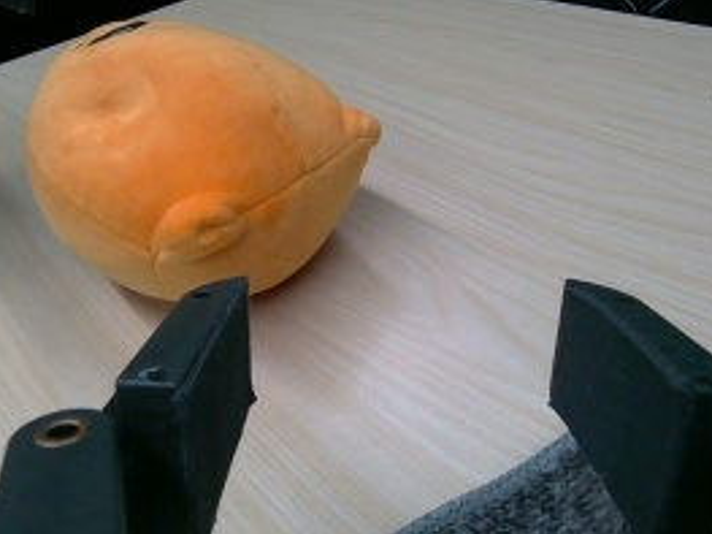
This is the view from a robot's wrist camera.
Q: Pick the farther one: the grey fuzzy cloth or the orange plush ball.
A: Of the grey fuzzy cloth and the orange plush ball, the one farther from the camera is the orange plush ball.
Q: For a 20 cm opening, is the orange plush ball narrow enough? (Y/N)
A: Y.
